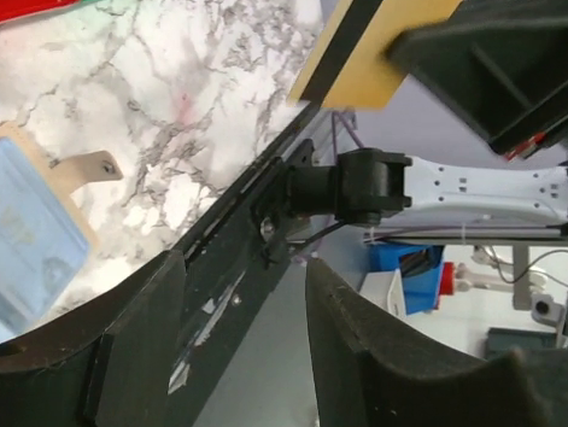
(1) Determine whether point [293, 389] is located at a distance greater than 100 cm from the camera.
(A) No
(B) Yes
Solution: (A)
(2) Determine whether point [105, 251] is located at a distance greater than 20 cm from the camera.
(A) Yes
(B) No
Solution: (A)
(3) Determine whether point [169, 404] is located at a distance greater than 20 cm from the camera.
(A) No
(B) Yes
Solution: (B)
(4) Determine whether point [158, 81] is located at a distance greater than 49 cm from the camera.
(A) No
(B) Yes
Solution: (A)
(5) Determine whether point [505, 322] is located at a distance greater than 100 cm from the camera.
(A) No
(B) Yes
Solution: (B)
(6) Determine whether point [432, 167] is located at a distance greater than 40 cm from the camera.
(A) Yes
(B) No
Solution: (A)
